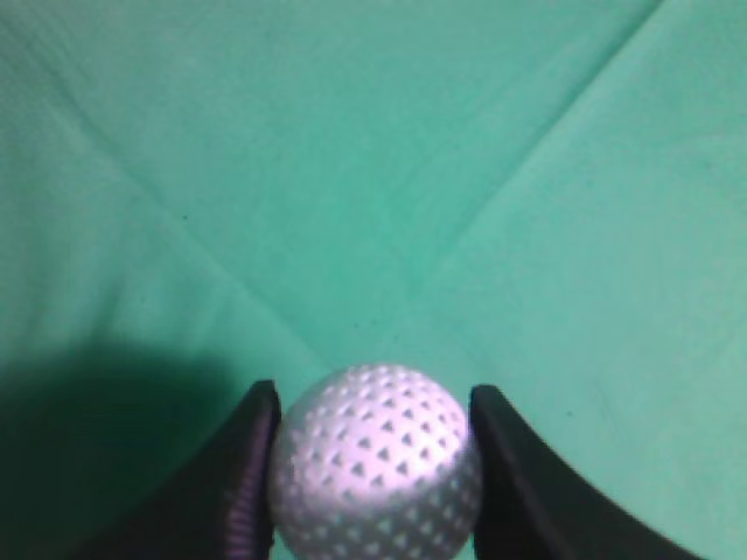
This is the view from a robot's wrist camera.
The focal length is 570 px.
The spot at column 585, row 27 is 0.0 inches above the table.
